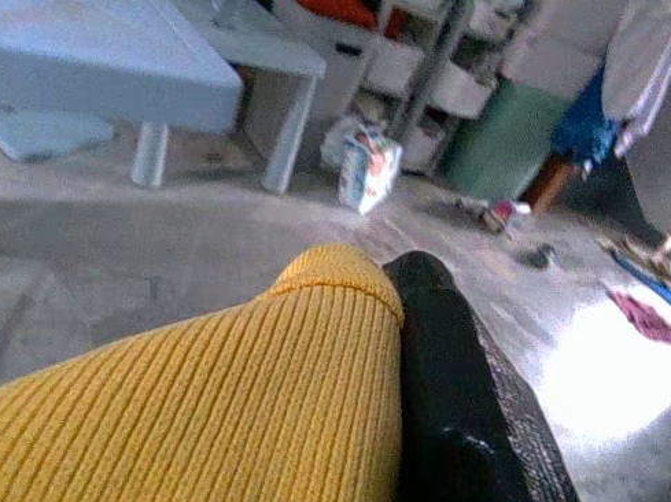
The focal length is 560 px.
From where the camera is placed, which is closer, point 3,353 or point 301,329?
point 301,329

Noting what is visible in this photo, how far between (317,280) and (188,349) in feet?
0.061

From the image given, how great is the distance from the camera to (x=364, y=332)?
68mm

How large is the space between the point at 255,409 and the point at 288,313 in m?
0.012

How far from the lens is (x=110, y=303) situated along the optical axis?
1.136 m

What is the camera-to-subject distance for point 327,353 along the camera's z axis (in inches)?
2.57

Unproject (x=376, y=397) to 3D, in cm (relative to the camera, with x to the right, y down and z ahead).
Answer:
(0.5, 1.7, 6.4)

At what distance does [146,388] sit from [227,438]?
0.45 inches

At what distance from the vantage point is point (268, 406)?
63 millimetres

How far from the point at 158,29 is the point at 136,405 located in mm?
422

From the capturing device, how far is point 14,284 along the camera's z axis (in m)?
1.081

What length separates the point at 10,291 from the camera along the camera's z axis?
1062 millimetres

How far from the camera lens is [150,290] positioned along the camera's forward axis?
1.211 m

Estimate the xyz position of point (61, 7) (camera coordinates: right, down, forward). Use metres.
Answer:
(-0.195, -0.173, 0.392)

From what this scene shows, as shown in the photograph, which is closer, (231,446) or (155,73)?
(231,446)

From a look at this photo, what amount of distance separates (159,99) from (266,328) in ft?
1.125

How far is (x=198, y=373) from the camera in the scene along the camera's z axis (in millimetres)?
65

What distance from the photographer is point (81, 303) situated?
3.634ft

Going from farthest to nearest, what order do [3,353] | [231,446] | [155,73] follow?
[3,353] > [155,73] > [231,446]

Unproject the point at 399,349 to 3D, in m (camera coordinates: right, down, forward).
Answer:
(0.008, 0.012, 0.071)

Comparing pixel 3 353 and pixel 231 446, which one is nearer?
pixel 231 446

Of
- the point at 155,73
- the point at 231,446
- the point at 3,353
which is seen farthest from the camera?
the point at 3,353
